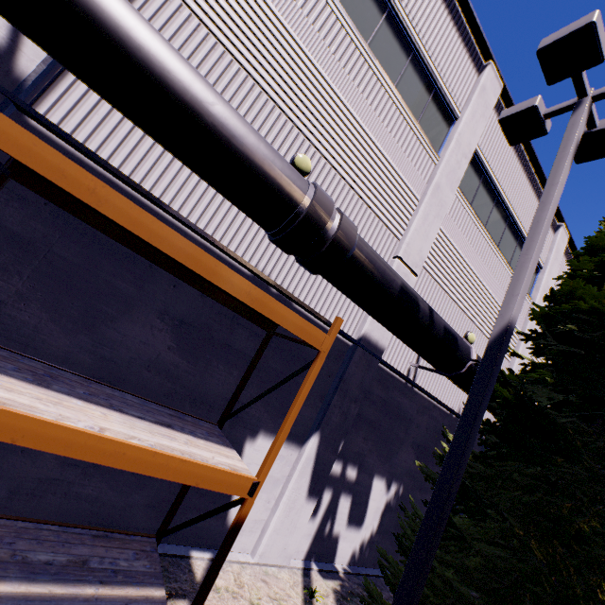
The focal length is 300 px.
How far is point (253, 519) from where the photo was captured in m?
6.33

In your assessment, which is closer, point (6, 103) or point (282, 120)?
point (6, 103)

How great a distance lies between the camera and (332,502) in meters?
7.48

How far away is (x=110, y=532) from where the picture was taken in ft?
15.7

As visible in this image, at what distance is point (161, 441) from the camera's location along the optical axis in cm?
374

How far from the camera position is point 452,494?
355 centimetres

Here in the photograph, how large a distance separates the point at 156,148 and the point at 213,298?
2570 millimetres

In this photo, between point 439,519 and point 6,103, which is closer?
point 439,519

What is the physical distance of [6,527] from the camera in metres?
4.00

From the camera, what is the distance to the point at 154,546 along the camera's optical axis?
16.4ft

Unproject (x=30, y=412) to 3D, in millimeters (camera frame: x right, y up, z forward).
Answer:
(-2592, -1050, 2885)

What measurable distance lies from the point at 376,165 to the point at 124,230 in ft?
19.2

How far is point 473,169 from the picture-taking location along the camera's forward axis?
32.6 ft

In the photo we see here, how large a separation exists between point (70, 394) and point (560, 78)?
28.1ft

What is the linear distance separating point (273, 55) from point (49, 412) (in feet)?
22.3

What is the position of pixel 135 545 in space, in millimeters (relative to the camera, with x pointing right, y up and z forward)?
(-2650, -3866, 4805)

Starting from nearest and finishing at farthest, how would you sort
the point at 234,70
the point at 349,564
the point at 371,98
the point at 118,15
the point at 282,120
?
the point at 118,15, the point at 234,70, the point at 282,120, the point at 371,98, the point at 349,564

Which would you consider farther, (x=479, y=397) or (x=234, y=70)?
(x=234, y=70)

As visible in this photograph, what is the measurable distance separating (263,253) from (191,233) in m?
1.39

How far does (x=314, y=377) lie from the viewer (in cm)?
450

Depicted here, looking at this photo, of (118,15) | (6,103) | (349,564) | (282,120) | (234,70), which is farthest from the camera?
(349,564)

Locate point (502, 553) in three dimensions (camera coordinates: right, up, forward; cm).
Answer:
(304, -382, 461)

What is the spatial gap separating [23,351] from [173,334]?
1939 millimetres
